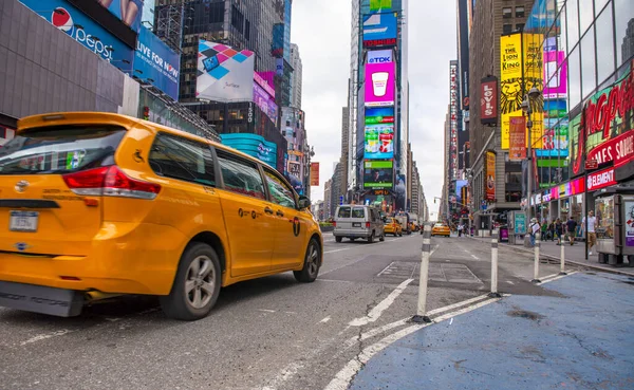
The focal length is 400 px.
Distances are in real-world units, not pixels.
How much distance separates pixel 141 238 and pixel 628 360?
4195mm

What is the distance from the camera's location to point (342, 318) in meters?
4.41

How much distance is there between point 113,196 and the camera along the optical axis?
3.25m

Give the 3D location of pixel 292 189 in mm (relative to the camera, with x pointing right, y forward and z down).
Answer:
(-405, 6496, -86)

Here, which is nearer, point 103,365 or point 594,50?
point 103,365

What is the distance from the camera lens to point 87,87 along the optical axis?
84.6ft

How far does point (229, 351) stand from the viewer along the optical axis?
125 inches

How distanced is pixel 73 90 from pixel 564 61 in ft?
113

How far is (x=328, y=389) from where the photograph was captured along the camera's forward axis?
252 centimetres

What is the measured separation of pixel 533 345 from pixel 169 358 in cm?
319

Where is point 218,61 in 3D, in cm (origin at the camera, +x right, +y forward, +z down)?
(-1494, 6028, -2013)

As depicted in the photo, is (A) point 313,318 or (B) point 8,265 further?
(A) point 313,318

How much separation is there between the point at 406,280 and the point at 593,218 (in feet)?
48.4

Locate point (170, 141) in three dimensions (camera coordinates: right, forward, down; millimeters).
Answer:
(-1473, 4012, -542)

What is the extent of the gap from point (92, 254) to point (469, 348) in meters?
3.28

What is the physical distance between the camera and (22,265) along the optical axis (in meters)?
3.40

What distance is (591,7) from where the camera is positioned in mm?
24641

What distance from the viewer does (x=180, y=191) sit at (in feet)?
12.3

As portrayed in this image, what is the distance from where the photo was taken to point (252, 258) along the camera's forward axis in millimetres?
4887

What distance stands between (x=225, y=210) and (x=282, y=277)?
3378 millimetres

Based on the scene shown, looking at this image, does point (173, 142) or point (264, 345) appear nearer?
point (264, 345)

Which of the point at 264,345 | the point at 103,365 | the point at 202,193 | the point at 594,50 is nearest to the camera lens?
the point at 103,365

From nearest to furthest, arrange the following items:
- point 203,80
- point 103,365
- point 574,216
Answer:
point 103,365 → point 574,216 → point 203,80
